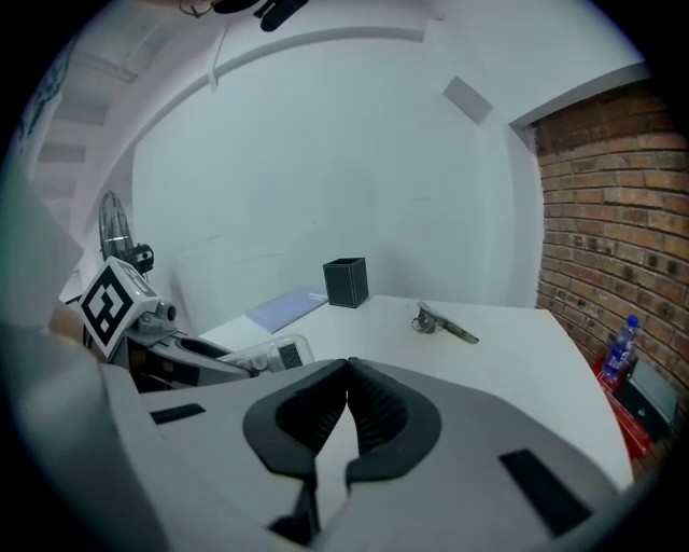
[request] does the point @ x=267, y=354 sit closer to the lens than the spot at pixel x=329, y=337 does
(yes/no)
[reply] yes
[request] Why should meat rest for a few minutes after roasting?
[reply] Resting helps the meat hold on to its juices when it is cut.
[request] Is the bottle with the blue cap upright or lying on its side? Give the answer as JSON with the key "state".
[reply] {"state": "upright"}
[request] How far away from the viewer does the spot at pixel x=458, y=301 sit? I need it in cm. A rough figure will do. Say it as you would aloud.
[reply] seventy-eight centimetres
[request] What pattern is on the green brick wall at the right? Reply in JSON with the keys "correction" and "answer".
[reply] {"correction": "The brick wall is reddish-brown, not green.", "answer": "Rows of bricks with lighter mortar lines between them."}
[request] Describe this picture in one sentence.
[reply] A fisheye view past a gripper's dark jaws shows a white table holding a black open-topped box, a flat pale purple item and a small metallic object, with a pale wall behind and bricks to the right.
